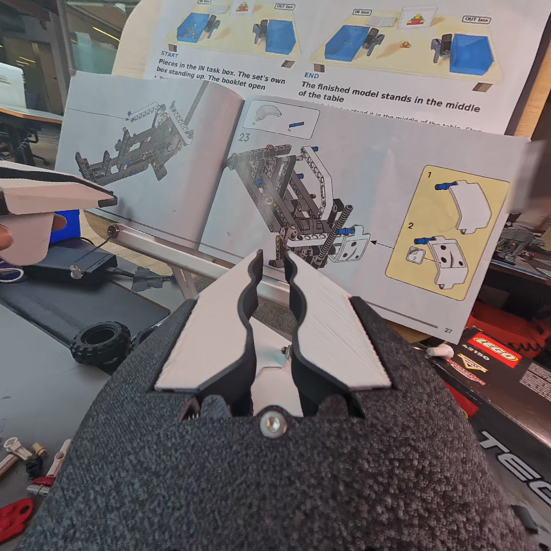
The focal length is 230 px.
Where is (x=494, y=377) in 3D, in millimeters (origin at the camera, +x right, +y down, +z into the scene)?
(150, 69, 158)

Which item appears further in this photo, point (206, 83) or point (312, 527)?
point (206, 83)

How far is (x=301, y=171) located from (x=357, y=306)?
0.380ft

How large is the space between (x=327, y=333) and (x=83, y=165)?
270 millimetres

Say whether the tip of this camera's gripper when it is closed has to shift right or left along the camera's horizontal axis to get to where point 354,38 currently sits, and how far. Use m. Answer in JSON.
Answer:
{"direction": "right", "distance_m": 0.057}

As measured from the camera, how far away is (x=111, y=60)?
4150 mm

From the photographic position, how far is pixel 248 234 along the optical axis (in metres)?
0.17

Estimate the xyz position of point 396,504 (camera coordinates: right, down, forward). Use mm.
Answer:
(21, 41, 41)

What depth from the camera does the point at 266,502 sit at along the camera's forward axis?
4.1cm

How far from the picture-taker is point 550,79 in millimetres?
141

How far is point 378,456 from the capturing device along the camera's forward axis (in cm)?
4.7

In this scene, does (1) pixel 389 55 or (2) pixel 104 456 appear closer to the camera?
(2) pixel 104 456

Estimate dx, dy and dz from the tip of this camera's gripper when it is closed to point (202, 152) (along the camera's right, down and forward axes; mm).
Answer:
(-58, -82, 29)

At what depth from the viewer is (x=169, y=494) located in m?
0.04

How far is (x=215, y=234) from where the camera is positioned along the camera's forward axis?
0.18 m

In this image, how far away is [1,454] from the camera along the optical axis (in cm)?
18.4

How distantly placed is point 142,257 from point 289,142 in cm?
44.1

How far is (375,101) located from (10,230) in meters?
0.26

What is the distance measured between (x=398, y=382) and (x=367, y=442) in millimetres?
22

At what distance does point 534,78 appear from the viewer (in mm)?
141

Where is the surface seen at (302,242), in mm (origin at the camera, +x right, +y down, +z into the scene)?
(19, -23, 164)

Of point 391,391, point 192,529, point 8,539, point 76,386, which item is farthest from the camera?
point 76,386

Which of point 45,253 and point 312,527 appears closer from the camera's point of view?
point 312,527

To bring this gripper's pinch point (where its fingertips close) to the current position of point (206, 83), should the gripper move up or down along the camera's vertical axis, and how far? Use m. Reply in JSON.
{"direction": "up", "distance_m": 0.136}

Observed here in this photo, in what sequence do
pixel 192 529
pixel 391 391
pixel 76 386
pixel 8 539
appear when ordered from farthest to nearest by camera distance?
1. pixel 76 386
2. pixel 8 539
3. pixel 391 391
4. pixel 192 529

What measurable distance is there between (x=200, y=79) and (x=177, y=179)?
0.293 ft

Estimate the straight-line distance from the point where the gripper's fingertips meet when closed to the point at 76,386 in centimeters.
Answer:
25.8
